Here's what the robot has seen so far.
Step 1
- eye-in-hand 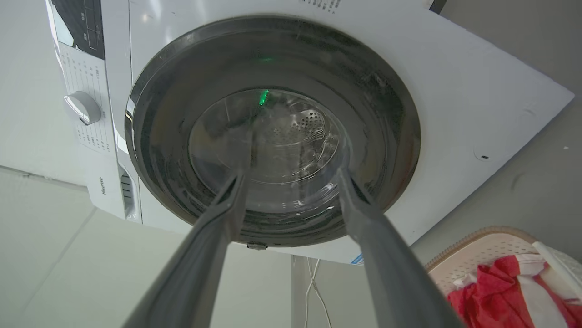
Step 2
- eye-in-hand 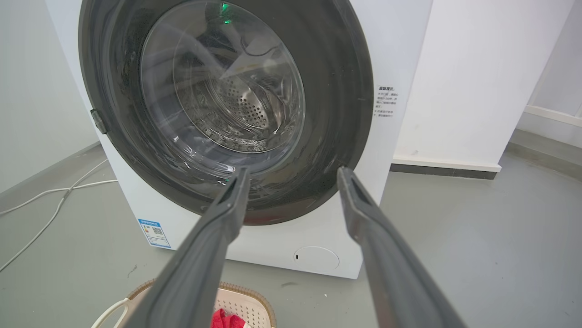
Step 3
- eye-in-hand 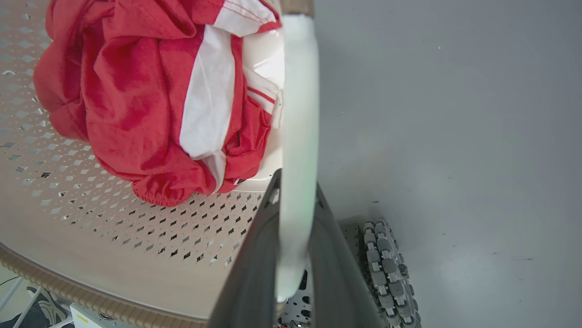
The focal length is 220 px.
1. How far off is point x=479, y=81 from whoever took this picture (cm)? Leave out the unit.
19.3
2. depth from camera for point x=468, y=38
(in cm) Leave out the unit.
18.8
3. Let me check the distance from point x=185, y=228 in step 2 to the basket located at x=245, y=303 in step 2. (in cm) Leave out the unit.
26.0
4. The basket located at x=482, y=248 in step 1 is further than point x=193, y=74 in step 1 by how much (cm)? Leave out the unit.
5.8
